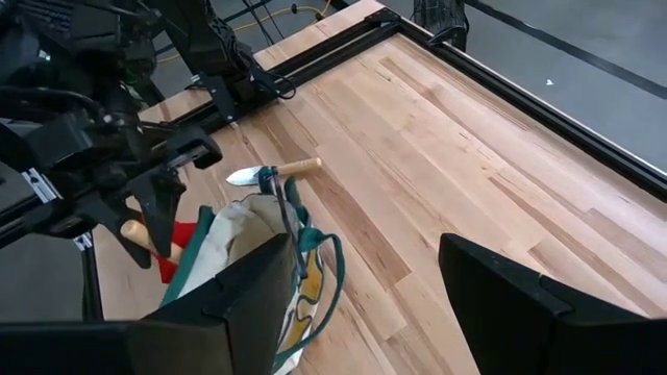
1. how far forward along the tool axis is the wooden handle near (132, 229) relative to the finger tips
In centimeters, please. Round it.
17 centimeters
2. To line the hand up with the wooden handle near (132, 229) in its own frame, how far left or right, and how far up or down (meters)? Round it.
left by 0.20 meters / down by 0.09 meters
